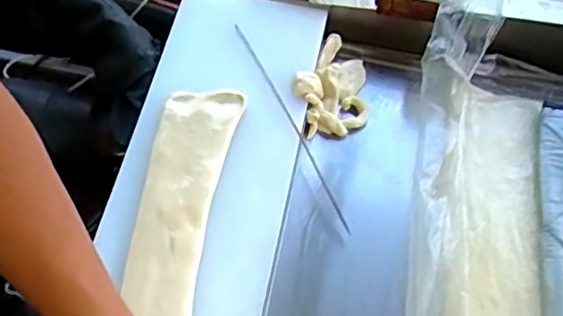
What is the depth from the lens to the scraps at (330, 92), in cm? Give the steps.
Edge pixels: (332, 33), (332, 138)
Actual span across the view ~ 12.9 cm
Apparent span = 138 - 33 = 105 px
Focal length ~ 590 px
Depth = focal length * actual span / apparent span = 590 * 12.9 / 105 = 72.5 cm
